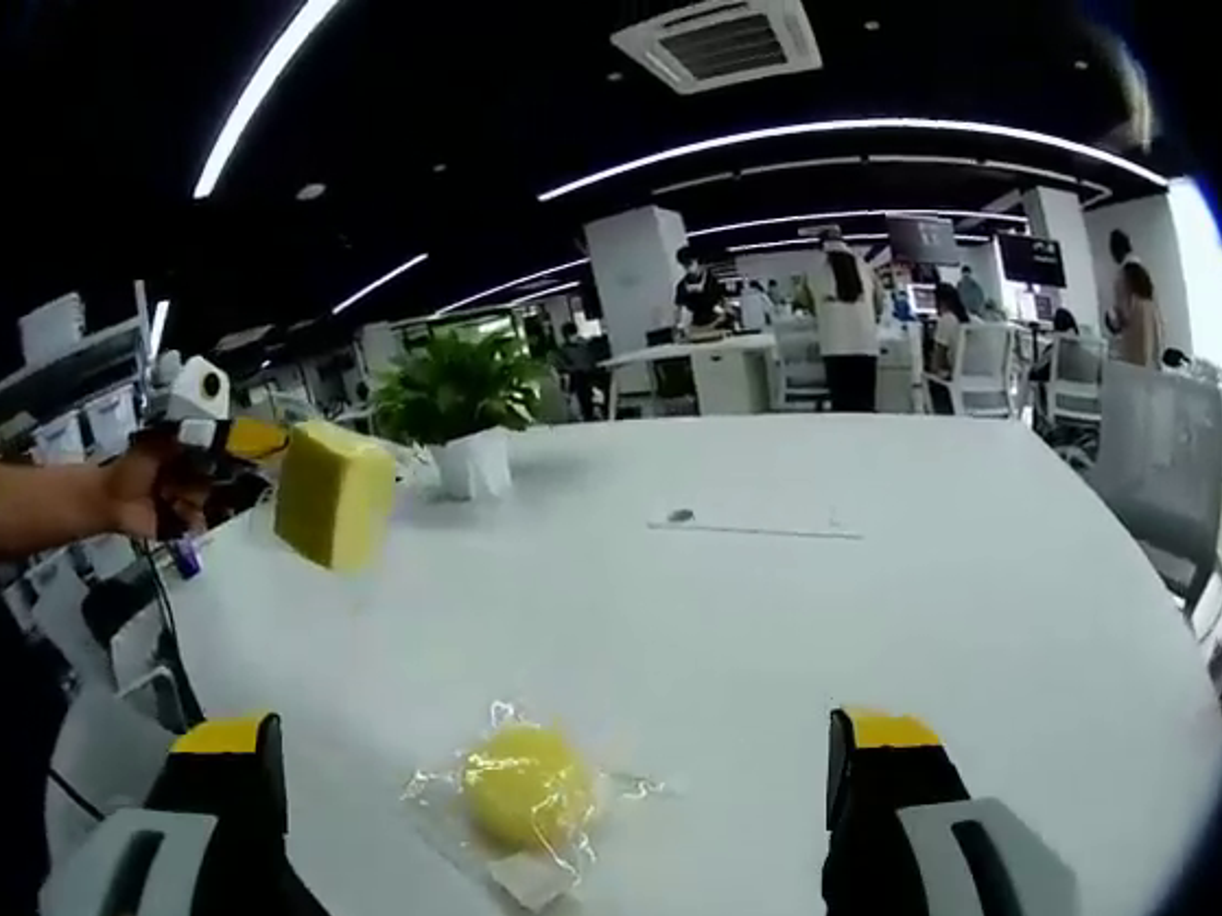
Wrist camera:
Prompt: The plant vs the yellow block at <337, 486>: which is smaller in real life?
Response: The yellow block

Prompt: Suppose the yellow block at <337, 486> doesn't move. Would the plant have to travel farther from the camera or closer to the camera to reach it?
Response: Closer

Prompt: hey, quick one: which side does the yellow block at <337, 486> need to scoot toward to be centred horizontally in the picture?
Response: Right

